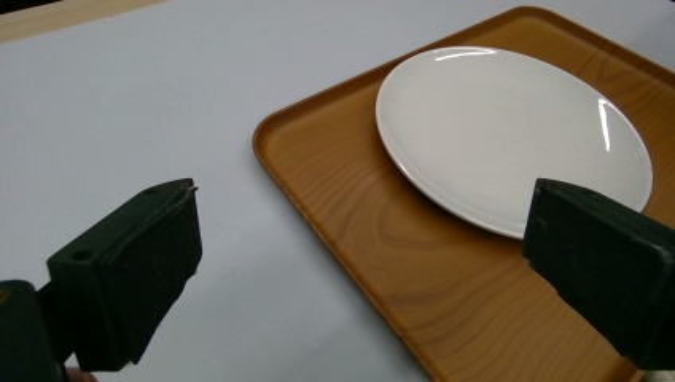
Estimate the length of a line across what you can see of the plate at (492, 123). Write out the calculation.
True span ~ 20.1 cm
Edges: (384, 80), (640, 208)
Apparent span = sqrt((640 - 384)**2 + (208 - 80)**2) = 286 px
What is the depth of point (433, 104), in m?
0.288
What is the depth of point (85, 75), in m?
0.296
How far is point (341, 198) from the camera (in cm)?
23.8
